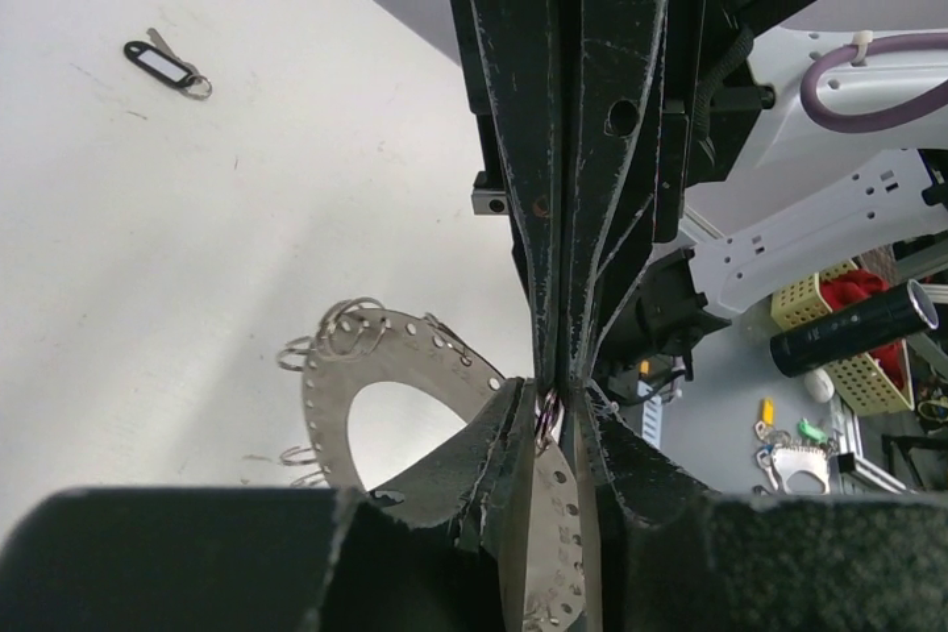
- the black cylinder, width
[A] 13 centimetres
[B] 26 centimetres
[C] 6 centimetres
[D] 3 centimetres
- C
- Depth reading at the black cylinder?
[A] 264 centimetres
[B] 73 centimetres
[C] 38 centimetres
[D] 139 centimetres
- B
- From the camera, how far is the yellow basket?
[A] 92 centimetres
[B] 62 centimetres
- A
